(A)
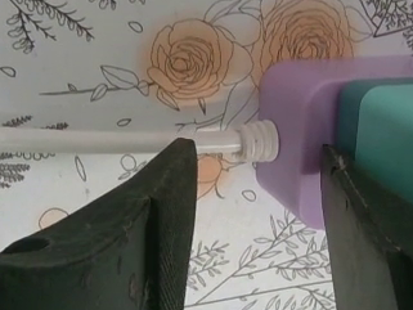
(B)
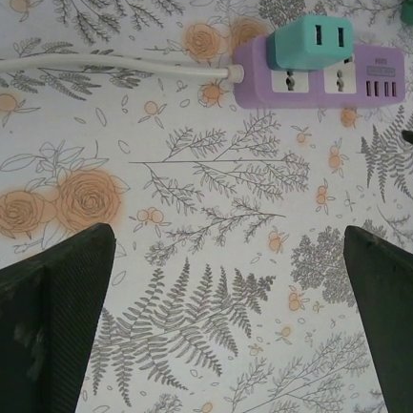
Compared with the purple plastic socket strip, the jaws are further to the left in the image.
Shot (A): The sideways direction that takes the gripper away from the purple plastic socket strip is left.
